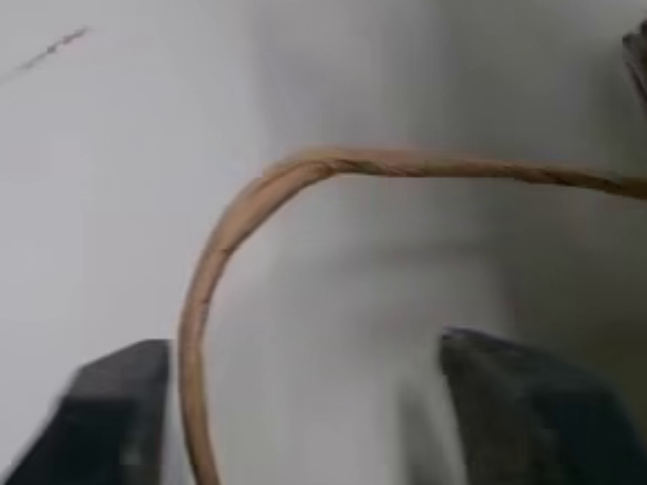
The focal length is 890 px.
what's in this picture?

a curved, twisted brown cord stretches over a plain pale surface, with two dark gripper fingers poking in from the bottom.

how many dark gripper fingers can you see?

there are two of them.

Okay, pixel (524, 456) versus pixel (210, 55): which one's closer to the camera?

Pixel (524, 456) is in front.

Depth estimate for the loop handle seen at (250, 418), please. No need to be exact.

Somewhere near 4 in.

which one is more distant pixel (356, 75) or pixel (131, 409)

It's pixel (356, 75).

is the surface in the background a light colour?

yes, it's a whitish grey.

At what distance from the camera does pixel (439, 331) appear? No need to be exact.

It's roughly 5 in from the lens.

